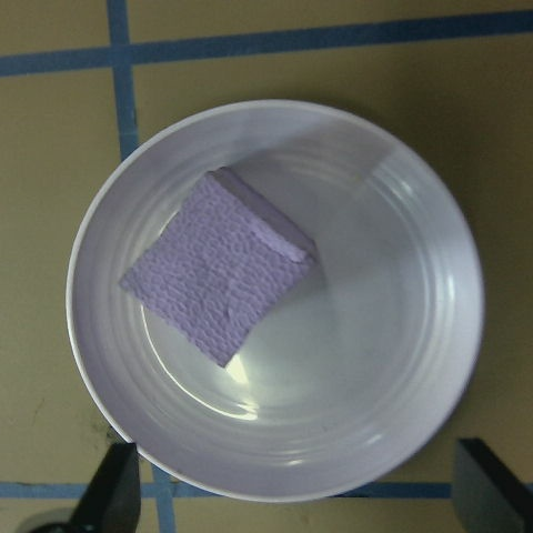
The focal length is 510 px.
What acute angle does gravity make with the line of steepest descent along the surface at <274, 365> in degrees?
89°.

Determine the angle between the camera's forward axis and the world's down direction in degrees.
13°.

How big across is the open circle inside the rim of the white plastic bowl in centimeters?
19.1 centimeters.

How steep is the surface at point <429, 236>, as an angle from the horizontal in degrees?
40°.

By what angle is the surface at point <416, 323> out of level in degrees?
23°.

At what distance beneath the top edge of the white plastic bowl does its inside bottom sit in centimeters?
2.5 centimeters.

